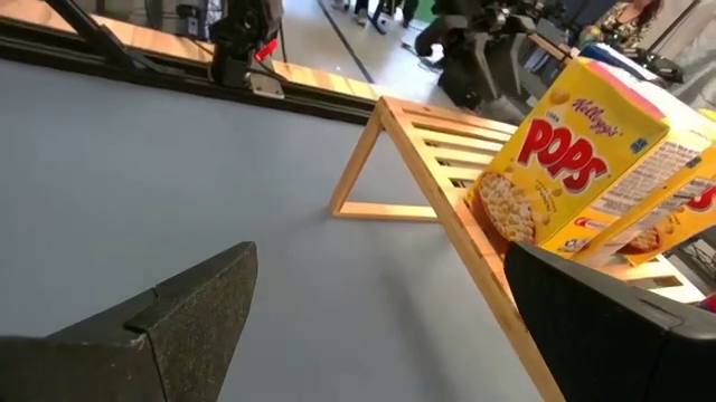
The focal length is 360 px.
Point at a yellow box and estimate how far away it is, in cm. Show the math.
Pixel: (597, 145)
Edge pixels: (537, 104), (624, 212)
Size in pixels = √((624 − 537)² + (212 − 104)²) = 139 px
True size ≈ 8.0 cm
Distance = focal length × true size / size in pixels = 360 × 8.0 / 139 = 20.7 cm
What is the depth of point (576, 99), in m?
0.206
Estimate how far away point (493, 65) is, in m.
0.464
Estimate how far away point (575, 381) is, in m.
0.079
